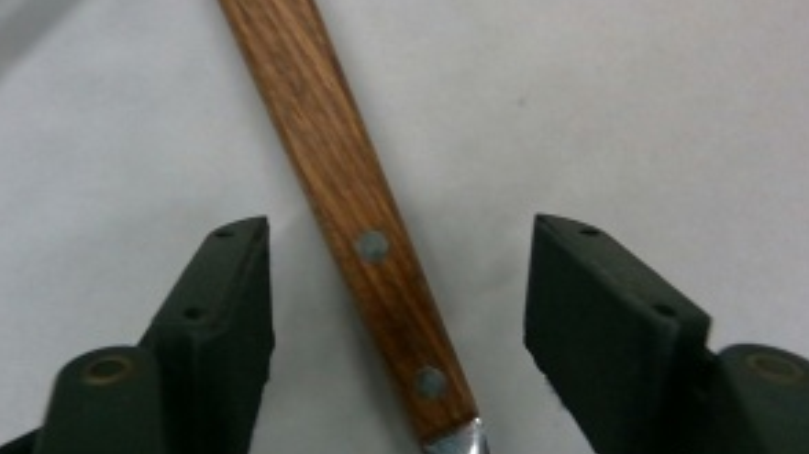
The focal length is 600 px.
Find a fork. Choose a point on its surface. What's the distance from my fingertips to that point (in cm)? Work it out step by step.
Where the fingertips would meet: at (402, 260), depth ~ 11.4 cm
Fork: at (348, 182), depth ~ 10.8 cm
Ahead = object depth - fingertip depth = 10.8 - 11.4 = -0.6 cm
Right of the fingertips ~ -1.0 cm
Down from the fingertips ~ -1.4 cm
Straight-line distance = sqrt(ahead**2 + right**2 + down**2) = sqrt((-0.6)**2 + (-1.0)**2 + (-1.4)**2) = 1.8 cm
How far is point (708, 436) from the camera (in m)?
0.07
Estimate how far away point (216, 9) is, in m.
0.12
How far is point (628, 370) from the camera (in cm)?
7.1
